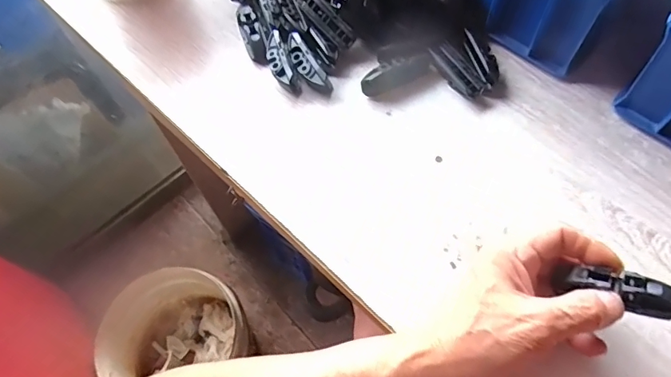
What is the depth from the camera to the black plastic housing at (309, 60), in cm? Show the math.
Opposite edges: (288, 36), (329, 95)
Physical span across the view: about 6.8 cm
Span in the image = sqrt((329 - 288)^2 + (95 - 36)^2) = 72 px
Focal length: about 470 px
Distance from the camera = focal length * physical span / span in the image = 470 * 6.8 / 72 = 44.4 cm
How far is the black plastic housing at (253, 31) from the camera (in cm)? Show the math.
Opposite edges: (242, 3), (264, 65)
Physical span across the view: about 6.6 cm
Span in the image = sqrt((264 - 242)^2 + (65 - 3)^2) = 66 px
Distance from the camera = focal length * physical span / span in the image = 470 * 6.6 / 66 = 47.0 cm
